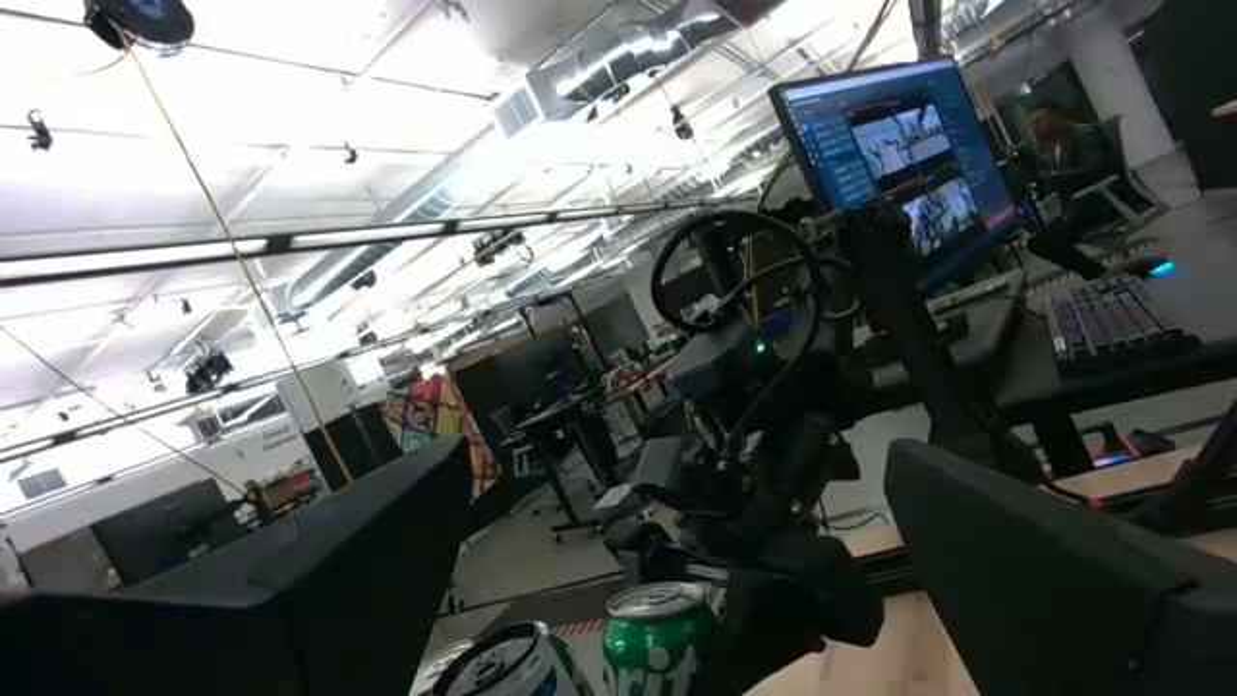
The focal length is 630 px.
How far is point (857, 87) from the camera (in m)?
1.07
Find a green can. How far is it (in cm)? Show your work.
Position in the image: (663, 621)
Opposite edges: (604, 638), (712, 638)
Apparent size = 712 − 604 = 108 px
True size ≈ 5.8 cm
Depth = focal length × true size ÷ apparent size = 630 × 5.8 ÷ 108 = 33.8 cm
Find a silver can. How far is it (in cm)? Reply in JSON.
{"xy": [517, 666], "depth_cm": 26.7}
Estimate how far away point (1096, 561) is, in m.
0.07
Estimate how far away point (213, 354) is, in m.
4.46
